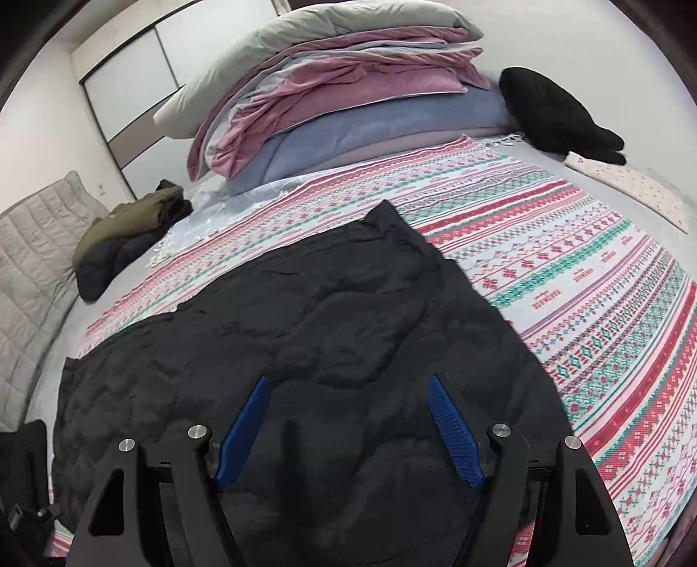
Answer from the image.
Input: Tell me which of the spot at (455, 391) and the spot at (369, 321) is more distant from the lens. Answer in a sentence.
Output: It's the spot at (369, 321).
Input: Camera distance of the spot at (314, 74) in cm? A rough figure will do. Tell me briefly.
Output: 42 cm from the camera.
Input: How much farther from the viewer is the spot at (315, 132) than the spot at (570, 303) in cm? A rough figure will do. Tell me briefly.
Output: 33 cm, approximately.
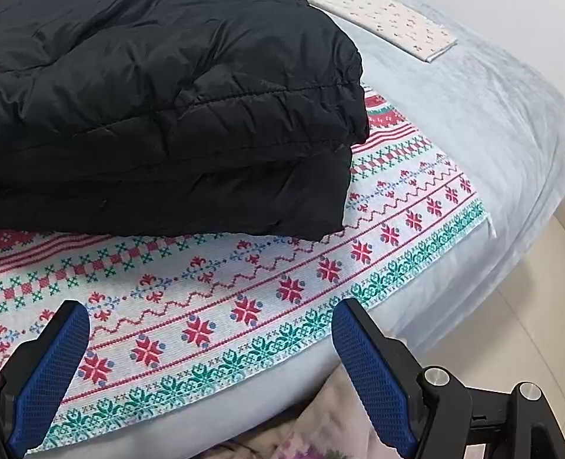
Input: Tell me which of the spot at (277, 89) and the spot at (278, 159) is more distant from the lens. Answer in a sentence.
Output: It's the spot at (278, 159).
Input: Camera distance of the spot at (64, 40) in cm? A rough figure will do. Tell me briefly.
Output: 13 cm from the camera.
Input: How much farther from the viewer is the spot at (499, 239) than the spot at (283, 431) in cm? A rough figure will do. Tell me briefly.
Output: 12 cm, approximately.
